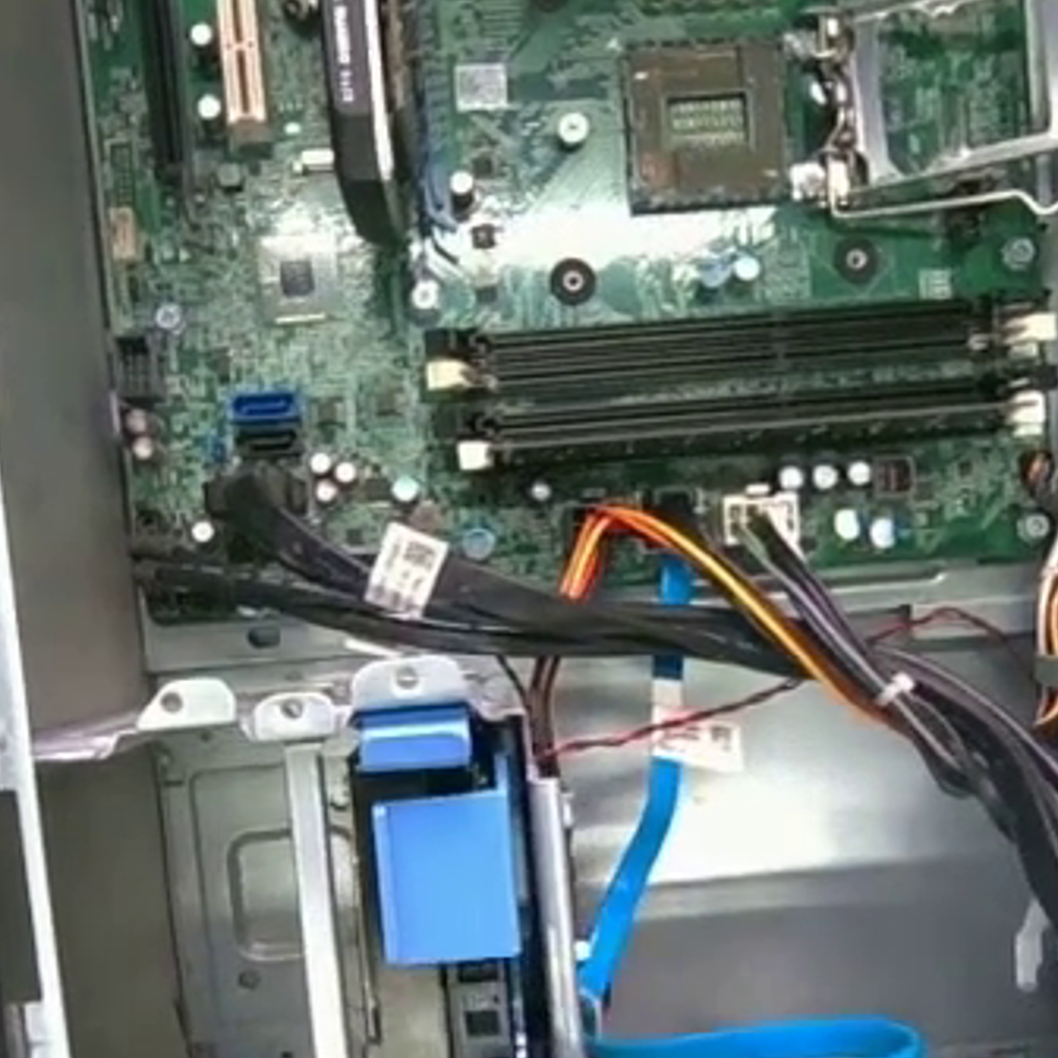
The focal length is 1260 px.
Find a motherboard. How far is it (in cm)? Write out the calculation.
Location: (486, 250)
Opposite edges: (108, 264), (1040, 264)
Apparent size = 1040 - 108 = 932 px
Real size ≈ 24.4 cm
Distance = focal length * real size / apparent size = 1260 * 24.4 / 932 = 33.0 cm
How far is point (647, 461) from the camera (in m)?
0.33
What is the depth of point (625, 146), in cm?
32.4
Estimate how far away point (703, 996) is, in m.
0.36
